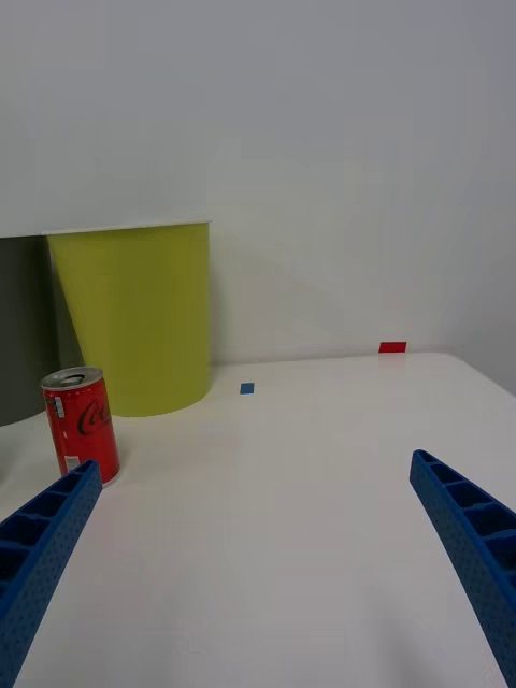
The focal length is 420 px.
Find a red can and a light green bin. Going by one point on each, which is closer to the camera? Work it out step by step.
Red can: pixel (79, 423), depth ≈ 36.1 cm
Light green bin: pixel (133, 316), depth ≈ 48.3 cm
Compare the depths: 36.1 < 48.3
Closer to the camera: red can
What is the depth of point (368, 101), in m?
0.569
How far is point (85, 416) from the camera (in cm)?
36.3
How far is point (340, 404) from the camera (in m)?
0.534
